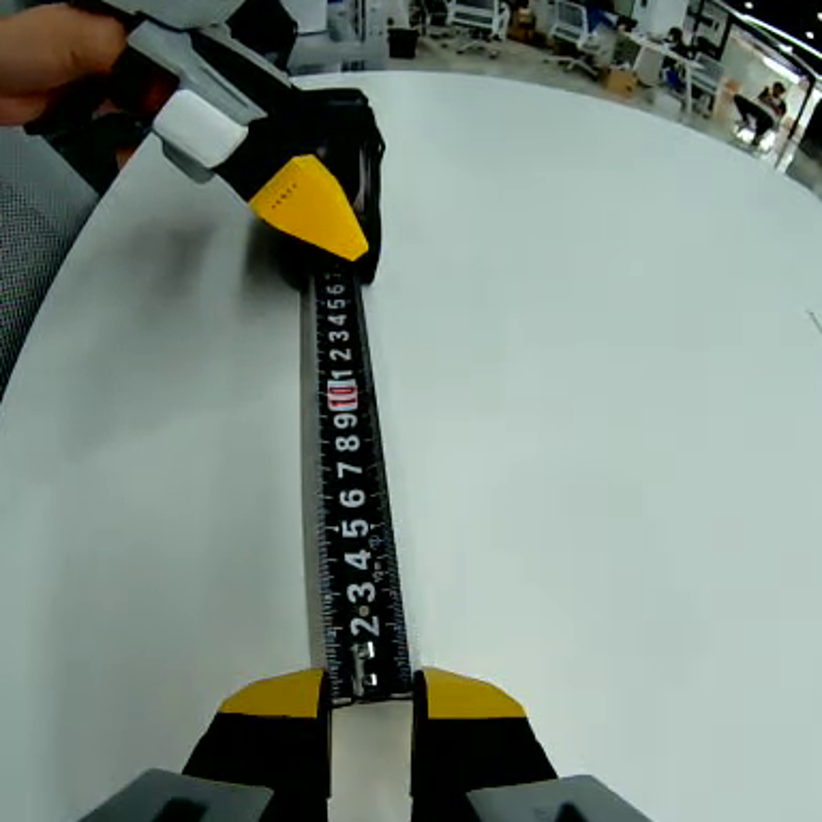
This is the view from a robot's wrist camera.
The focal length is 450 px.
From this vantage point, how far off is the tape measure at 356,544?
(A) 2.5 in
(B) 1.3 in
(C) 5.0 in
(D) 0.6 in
(C) 5.0 in
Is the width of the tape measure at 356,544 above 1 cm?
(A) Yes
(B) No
(A) Yes
